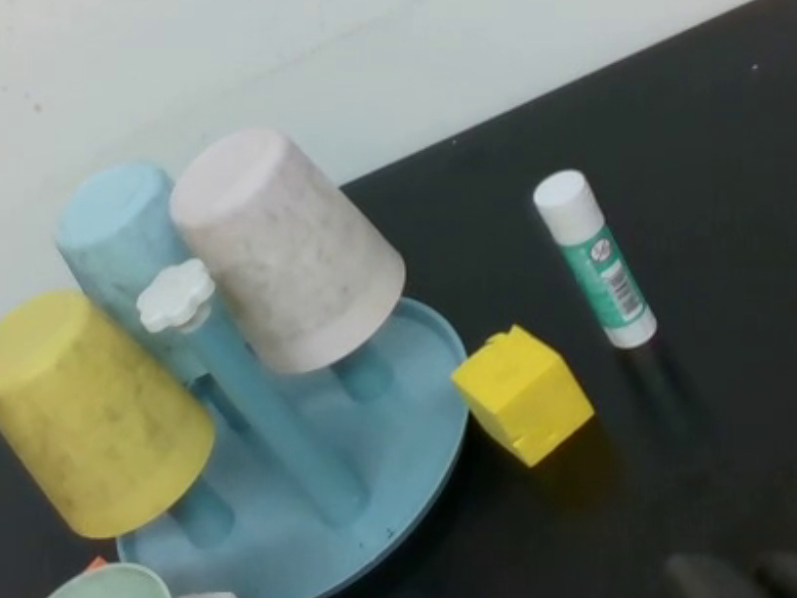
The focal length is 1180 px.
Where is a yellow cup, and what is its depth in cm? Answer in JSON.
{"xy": [102, 425], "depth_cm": 36.9}
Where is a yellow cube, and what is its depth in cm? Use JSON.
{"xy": [518, 387], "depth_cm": 39.0}
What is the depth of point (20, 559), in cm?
52.3
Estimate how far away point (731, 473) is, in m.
0.361
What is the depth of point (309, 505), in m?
0.431
